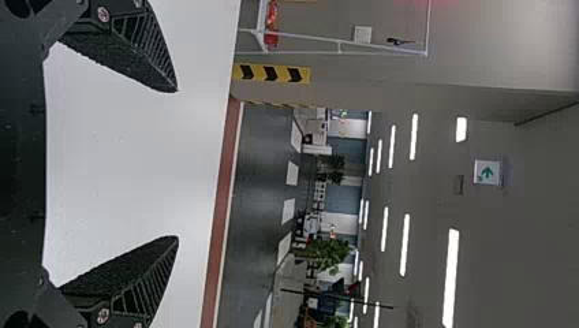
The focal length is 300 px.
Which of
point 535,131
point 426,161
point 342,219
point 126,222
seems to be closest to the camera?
point 126,222

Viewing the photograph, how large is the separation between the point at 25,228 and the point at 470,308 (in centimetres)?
407.0

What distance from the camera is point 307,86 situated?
241.4 cm

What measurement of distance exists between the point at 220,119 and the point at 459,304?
401.8 centimetres

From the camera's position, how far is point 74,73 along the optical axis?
0.279 metres

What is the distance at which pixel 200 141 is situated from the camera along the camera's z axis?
54.1 centimetres

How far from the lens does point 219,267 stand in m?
3.005

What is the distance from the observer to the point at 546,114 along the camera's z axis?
235.7cm

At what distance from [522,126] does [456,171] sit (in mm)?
1443

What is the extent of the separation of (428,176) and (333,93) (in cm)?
357.6

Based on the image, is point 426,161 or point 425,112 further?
point 426,161

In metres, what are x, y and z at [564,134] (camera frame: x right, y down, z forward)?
(1.979, -0.206, 2.150)

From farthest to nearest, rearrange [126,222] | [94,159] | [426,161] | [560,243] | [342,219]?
[342,219]
[426,161]
[560,243]
[126,222]
[94,159]

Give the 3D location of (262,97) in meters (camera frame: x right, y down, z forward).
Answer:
(-0.298, -0.623, 2.843)

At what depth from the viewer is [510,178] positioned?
2.772m

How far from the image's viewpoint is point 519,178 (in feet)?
8.585

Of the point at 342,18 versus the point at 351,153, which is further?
the point at 351,153

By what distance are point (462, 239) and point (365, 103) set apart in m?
2.292

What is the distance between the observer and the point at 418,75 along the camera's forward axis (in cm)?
210.9

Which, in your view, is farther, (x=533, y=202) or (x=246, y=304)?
(x=246, y=304)

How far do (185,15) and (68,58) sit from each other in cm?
22.9

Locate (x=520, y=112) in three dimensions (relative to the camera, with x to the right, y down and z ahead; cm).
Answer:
(187.6, -41.3, 242.7)

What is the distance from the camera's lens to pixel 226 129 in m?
2.857
